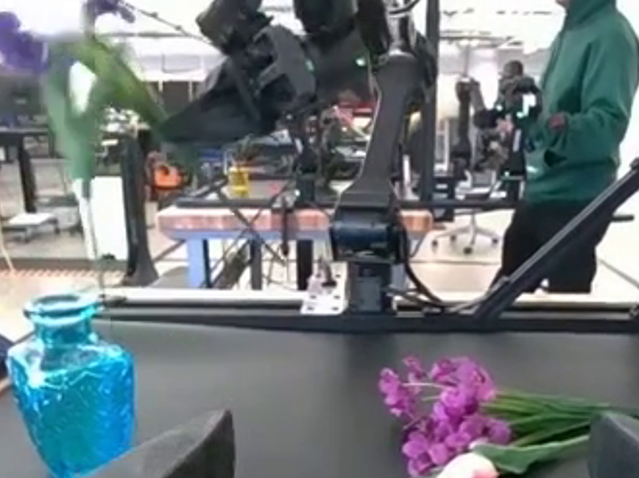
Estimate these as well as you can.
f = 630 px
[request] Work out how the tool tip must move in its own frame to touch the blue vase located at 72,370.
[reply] left by 7.8 inches / down by 4.1 inches / forward by 10.9 inches
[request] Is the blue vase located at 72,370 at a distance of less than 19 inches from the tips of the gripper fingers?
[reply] yes
